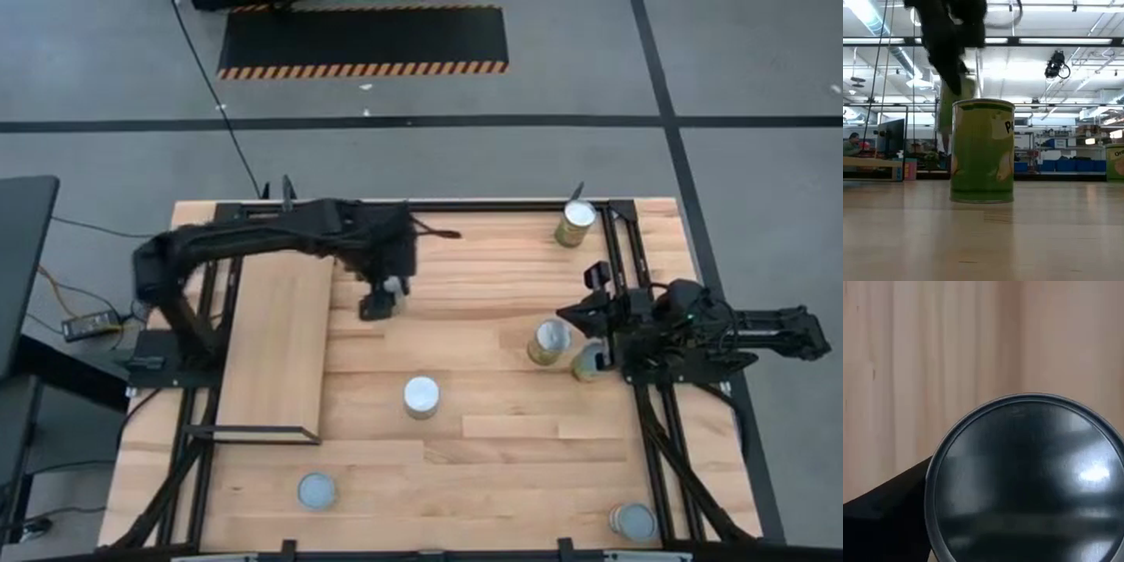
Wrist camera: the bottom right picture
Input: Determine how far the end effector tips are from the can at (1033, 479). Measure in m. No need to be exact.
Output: 0.03 meters
